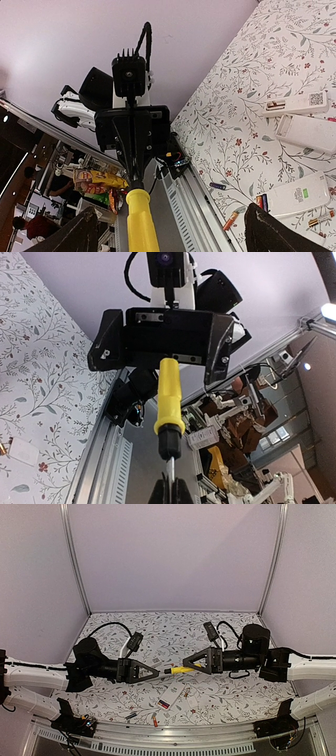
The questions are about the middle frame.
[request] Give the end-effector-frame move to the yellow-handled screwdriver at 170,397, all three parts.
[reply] left by 0.0 inches; up by 0.9 inches; forward by 2.1 inches
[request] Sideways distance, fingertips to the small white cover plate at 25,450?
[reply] left by 8.7 inches
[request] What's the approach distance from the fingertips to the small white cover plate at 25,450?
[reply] about 4.3 inches
